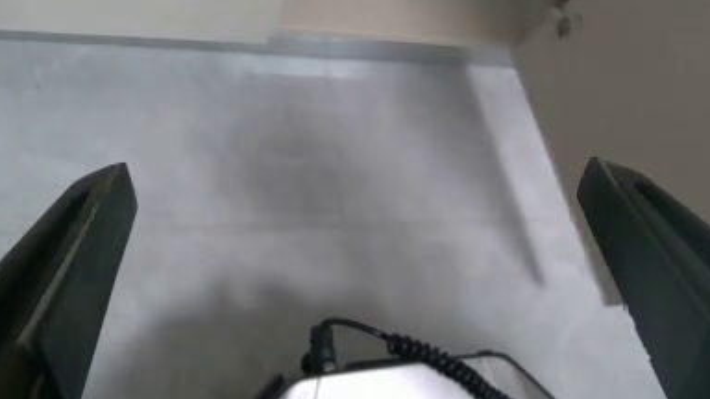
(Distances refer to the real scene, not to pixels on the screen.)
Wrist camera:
What is the Euclidean distance between the point at column 559, row 392 and the point at column 346, row 139? Use a full sentence.
The distance separating the point at column 559, row 392 and the point at column 346, row 139 is roughly 49.0 centimeters.
Give me the range from the camera to the point at column 559, row 392. Use a full sentence.
The depth of the point at column 559, row 392 is 90.0 centimeters.
In terms of depth, which comes first from the camera: the point at column 559, row 78 or the point at column 481, row 108? Use a full sentence.
Looking at the point at column 559, row 78 and the point at column 481, row 108, what sits nearer the lens is the point at column 559, row 78.
